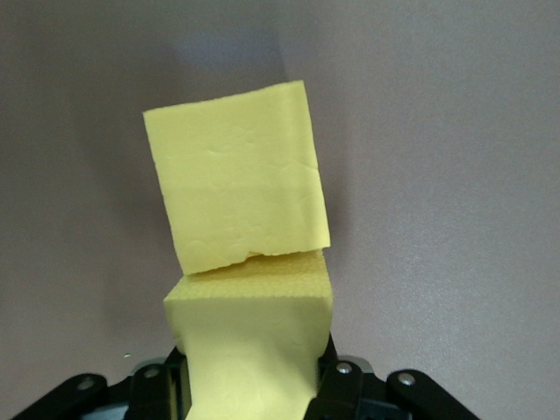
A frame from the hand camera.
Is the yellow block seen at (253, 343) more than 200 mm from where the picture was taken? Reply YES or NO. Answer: NO.
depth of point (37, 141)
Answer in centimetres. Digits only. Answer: 20.5
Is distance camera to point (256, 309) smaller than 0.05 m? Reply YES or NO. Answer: NO.
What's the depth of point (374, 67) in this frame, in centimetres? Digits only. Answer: 17.2
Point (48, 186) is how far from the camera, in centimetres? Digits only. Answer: 20.9
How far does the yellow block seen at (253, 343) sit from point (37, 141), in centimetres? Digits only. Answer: 18.3
